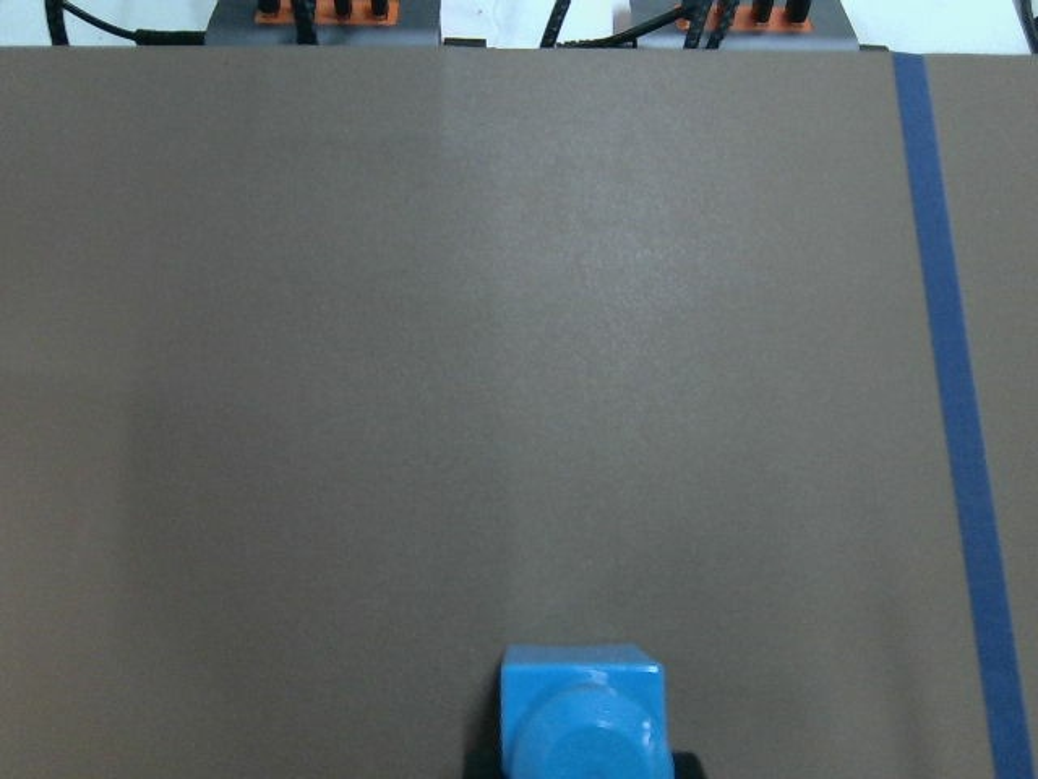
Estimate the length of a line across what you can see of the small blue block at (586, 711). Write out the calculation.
Real size ≈ 3.4 cm
Endpoints: (501, 711), (664, 711)
Apparent size = 664 - 501 = 163 px
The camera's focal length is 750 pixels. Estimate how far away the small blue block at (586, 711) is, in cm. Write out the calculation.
Depth = focal length · real size / apparent size = 750 · 3.4 / 163 = 15.6 cm
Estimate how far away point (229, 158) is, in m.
0.211
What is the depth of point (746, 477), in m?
0.195
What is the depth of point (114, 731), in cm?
17.3
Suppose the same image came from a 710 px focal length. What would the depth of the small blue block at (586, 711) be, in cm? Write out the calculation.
Depth = focal length · real size / apparent size = 710 · 3.4 / 163 = 14.8 cm
